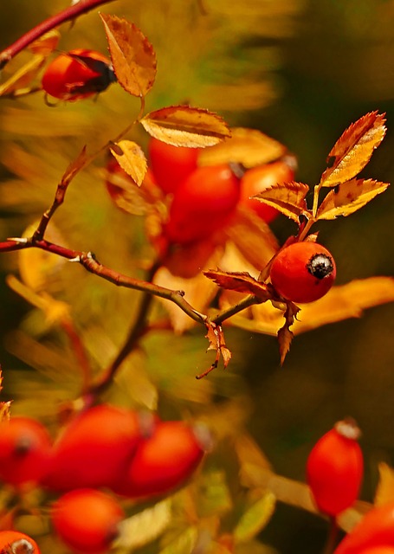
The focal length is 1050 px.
> What distance separates the round red fruit located at x=93, y=448 from the point at x=184, y=460?
1.9 centimetres
> Please report the distance between the lens and the round red fruit located at x=93, y=448.
20.5 centimetres
> How much further from the camera does the orange berry located at x=336, y=468 appear to be than the point at x=321, y=275?
4.4 centimetres
